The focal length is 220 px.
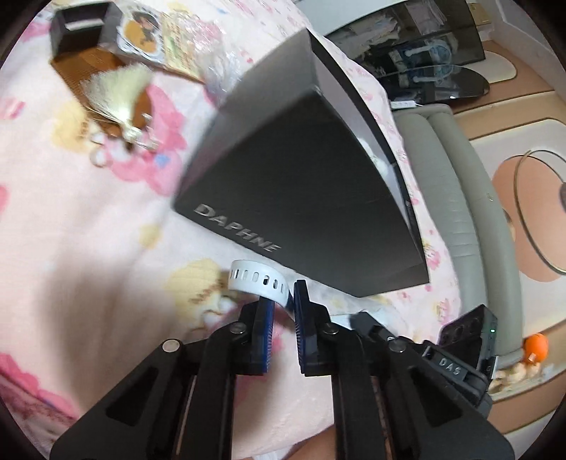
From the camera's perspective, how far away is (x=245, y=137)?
7.4 cm

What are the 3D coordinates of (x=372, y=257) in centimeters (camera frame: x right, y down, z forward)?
(6.6, 1.8, 14.7)

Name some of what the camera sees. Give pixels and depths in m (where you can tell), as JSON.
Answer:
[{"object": "pink blanket", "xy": [88, 230]}, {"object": "black box", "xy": [301, 197], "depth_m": 0.097}]

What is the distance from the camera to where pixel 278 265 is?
0.16 meters

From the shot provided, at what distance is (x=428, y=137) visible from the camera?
1.00 metres

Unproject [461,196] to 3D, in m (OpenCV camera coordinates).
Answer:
(0.906, -0.175, 0.811)

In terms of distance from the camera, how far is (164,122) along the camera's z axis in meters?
0.12

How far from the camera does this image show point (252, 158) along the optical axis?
0.08 metres

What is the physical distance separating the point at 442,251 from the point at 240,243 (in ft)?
2.31

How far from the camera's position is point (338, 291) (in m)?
0.22

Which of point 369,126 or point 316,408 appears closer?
point 316,408

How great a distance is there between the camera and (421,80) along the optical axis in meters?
1.36

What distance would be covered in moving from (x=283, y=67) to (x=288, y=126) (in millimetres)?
69

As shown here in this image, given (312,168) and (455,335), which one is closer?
(312,168)

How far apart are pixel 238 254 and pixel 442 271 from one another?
2.137 ft

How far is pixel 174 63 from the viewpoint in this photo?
128mm

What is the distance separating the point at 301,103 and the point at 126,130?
0.336 feet

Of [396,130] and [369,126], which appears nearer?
[369,126]
